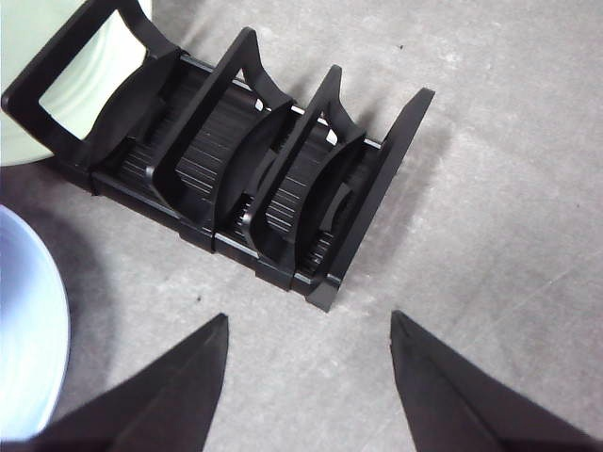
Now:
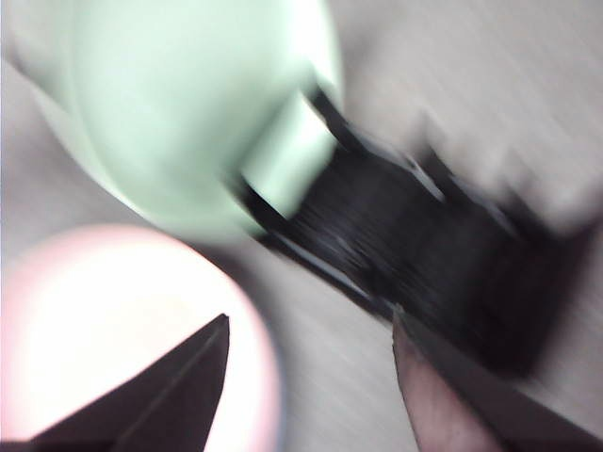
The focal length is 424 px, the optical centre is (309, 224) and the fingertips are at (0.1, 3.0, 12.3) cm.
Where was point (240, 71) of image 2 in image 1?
out of view
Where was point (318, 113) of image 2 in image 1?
[126, 22]
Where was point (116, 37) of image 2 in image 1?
out of view
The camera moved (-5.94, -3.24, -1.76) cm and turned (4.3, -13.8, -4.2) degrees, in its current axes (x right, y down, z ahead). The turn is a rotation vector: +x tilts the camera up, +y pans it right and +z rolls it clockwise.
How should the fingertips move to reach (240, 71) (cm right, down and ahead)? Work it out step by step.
In image 1: out of view, so can't triangulate
Depth by eye ≈ 31.7 cm
Right of the camera = (x - centre x) * depth / focal length = (240 - 309) * 31.7 / 424 = -5.2 cm
Down from the camera = (y - centre y) * depth / focal length = (71 - 224) * 31.7 / 424 = -11.4 cm
From the fingertips = (right, down, depth) - fingertips = (-5.2, -11.4, 31.7) - (0.1, 3.0, 12.3) = (-5.3, -14.4, 19.4) cm
Between the fingers? no
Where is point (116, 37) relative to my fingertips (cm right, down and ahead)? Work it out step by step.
In image 1: out of view, so can't triangulate
Depth by eye ≈ 24.5 cm
Right of the camera = (x - centre x) * depth / focal length = (116 - 309) * 24.5 / 424 = -11.2 cm
Down from the camera = (y - centre y) * depth / focal length = (37 - 224) * 24.5 / 424 = -10.8 cm
From the fingertips = (right, down, depth) - fingertips = (-11.2, -10.8, 24.5) - (0.1, 3.0, 12.3) = (-11.3, -13.8, 12.2) cm
Between the fingers? no
